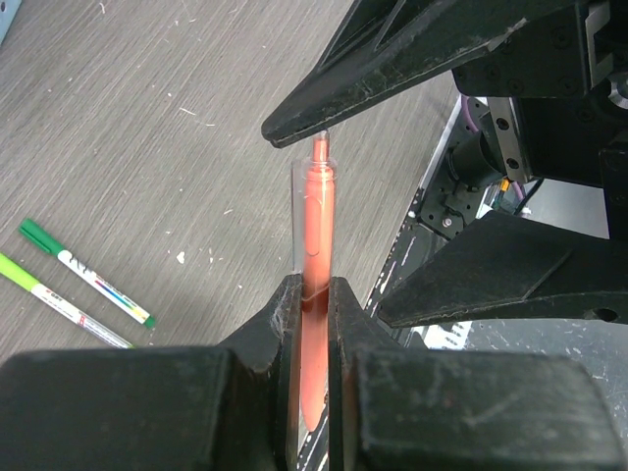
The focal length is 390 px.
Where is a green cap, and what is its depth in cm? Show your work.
Location: (35, 235)
Opposite edges: (22, 222), (58, 253)
Size in pixels = √((58 − 22)² + (253 − 222)²) = 48 px
Physical size ≈ 3.9 cm
Distance = focal length × physical size ÷ size in pixels = 390 × 3.9 ÷ 48 = 31.7 cm
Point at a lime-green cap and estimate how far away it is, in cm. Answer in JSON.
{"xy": [12, 270], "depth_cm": 31.4}
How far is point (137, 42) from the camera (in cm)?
39.6
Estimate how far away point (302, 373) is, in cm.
16.5
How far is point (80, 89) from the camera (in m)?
0.370
